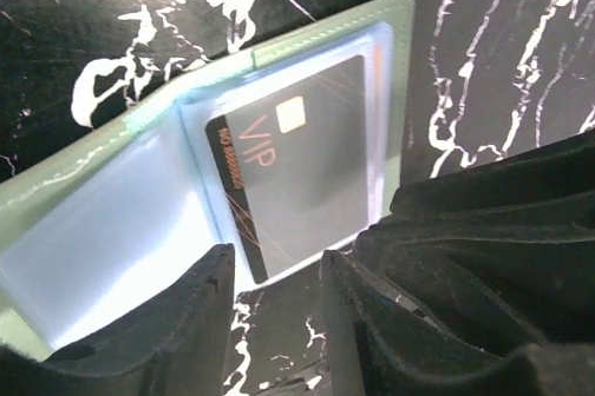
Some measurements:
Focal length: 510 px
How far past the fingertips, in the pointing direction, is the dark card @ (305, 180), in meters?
~0.037 meters
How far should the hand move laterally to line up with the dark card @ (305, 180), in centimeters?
right: 1.0 centimeters
